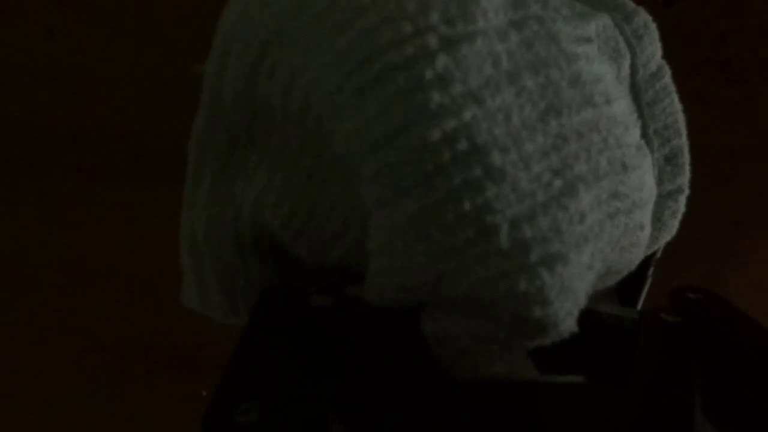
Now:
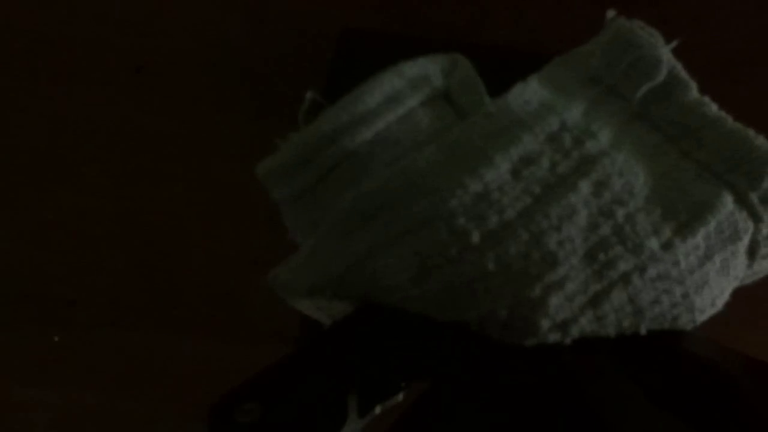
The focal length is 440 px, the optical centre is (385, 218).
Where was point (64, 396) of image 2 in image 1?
out of view
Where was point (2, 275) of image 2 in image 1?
[159, 346]
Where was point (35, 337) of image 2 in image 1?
[183, 392]
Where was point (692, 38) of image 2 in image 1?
out of view
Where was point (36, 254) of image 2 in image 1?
[189, 329]
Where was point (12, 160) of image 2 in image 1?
[173, 257]
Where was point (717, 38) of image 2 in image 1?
out of view
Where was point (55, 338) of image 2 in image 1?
[200, 393]
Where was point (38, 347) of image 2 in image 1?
[185, 400]
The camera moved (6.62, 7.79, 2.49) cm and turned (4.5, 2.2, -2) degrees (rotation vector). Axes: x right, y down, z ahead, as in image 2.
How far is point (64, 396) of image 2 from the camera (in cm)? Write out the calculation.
In image 1: out of view, so can't triangulate
Depth ≈ 33.5 cm
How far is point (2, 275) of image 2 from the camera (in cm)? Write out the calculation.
In image 1: (159, 346)
Lens distortion: small
Corrected for the turn = (159, 346) rotated by (-4.5, -2.2, 2) degrees = (126, 379)
Shift in x = 126 − 2 = 124 px
Pixels from centre = 126 − 385 = -259 px
Depth = (focal length × move right − pixels from centre × move ahead) ÷ shift = (440 × 6.62 − (-259) × 2.49) ÷ 124 = (2912.8 − (-644.91)) ÷ 124 = 3557.71 ÷ 124 = 28.7 cm
